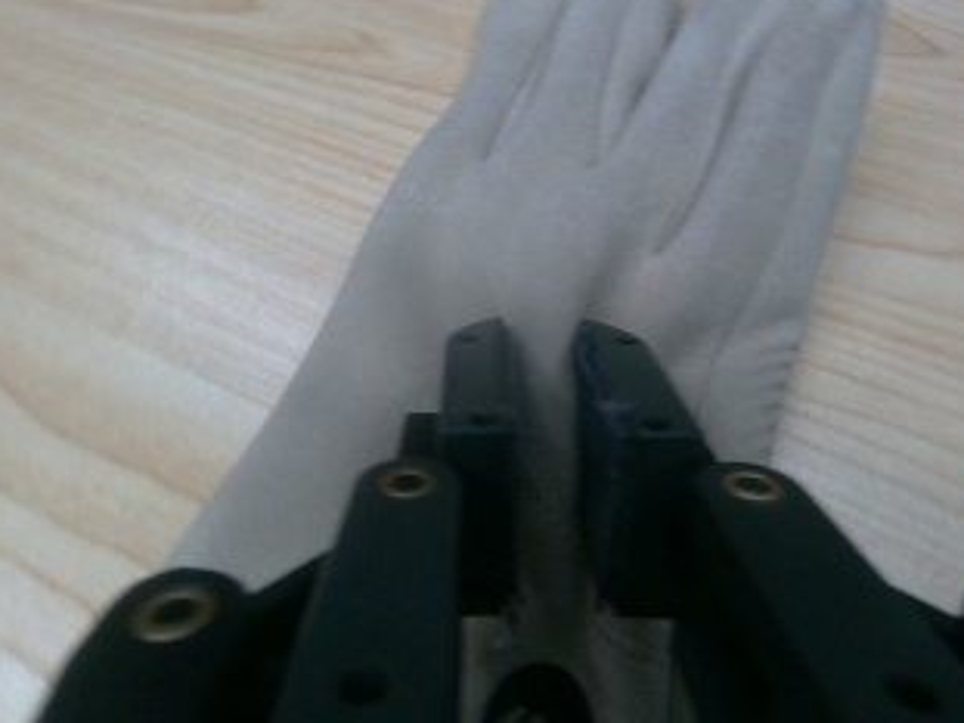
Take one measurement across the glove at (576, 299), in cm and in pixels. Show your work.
True size ≈ 7.7 cm
Edges: (384, 200), (778, 404)
Apparent size = sqrt((778 - 384)^2 + (404 - 200)^2) = 444 px
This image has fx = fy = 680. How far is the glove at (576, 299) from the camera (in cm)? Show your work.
Depth = focal length * true size / apparent size = 680 * 7.7 / 444 = 11.8 cm
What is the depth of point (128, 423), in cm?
11.4
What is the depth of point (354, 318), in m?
0.108
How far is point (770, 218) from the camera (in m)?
0.123
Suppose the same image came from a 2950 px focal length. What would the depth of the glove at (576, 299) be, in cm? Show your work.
Depth = focal length * true size / apparent size = 2950 * 7.7 / 444 = 51.2 cm
